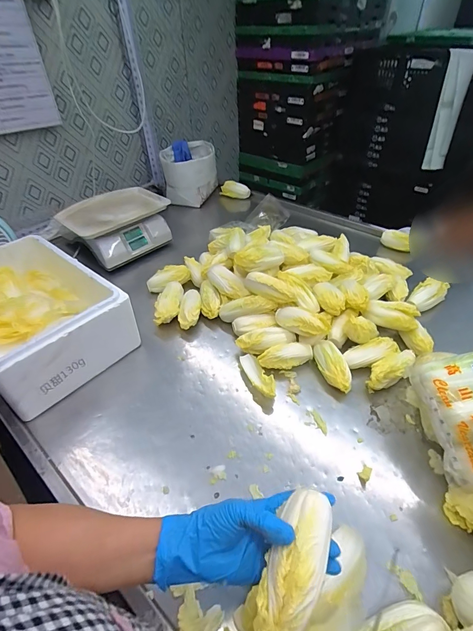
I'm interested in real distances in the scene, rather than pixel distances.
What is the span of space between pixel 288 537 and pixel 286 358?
379mm

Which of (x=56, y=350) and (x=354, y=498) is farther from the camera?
(x=56, y=350)

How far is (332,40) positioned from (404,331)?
126.9cm

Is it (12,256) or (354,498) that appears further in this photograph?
(12,256)

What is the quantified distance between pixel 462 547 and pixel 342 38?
1.717 meters

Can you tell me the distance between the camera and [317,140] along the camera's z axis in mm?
1533

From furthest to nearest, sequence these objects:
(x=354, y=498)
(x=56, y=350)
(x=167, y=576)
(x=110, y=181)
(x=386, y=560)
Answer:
(x=110, y=181)
(x=56, y=350)
(x=354, y=498)
(x=386, y=560)
(x=167, y=576)

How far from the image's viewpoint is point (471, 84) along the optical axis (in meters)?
1.261

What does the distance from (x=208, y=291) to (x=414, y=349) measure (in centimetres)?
47.1

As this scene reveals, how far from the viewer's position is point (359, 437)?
0.583 m

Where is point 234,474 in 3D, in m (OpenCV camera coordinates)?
(-0.003, 0.257, 0.541)

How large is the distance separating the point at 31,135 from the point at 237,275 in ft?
2.700

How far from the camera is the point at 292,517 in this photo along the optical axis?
33.1 centimetres

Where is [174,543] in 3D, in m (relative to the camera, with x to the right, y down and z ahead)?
(-0.063, 0.231, 0.340)

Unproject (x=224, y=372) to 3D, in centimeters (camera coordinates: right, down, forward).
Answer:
(-2.4, 11.9, 69.5)

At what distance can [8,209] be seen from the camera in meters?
1.088

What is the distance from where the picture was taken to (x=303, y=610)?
0.286 metres

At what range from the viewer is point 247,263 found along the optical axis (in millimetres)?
750

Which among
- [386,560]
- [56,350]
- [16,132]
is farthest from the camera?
[16,132]

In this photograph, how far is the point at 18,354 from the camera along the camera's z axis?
54.7 centimetres

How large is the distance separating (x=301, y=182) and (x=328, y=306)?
109.2cm

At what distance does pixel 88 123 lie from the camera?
115.3cm
